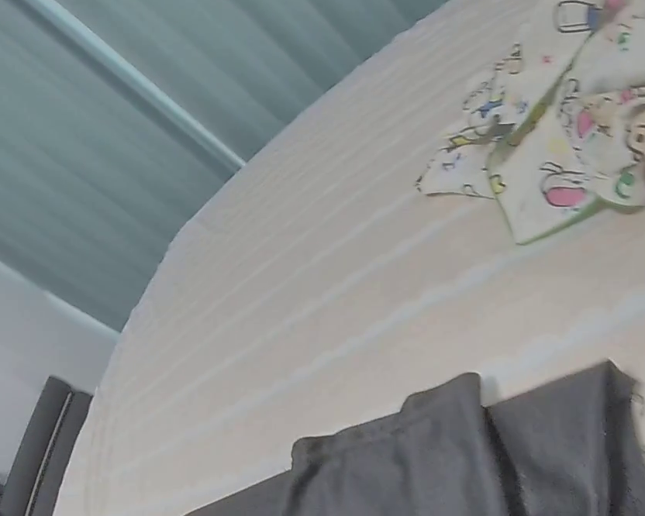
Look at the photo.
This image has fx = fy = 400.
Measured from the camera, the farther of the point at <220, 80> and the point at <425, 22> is the point at <220, 80>.
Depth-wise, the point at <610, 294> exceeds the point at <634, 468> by 2.4 in.
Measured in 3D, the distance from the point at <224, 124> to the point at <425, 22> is 36.0 in.
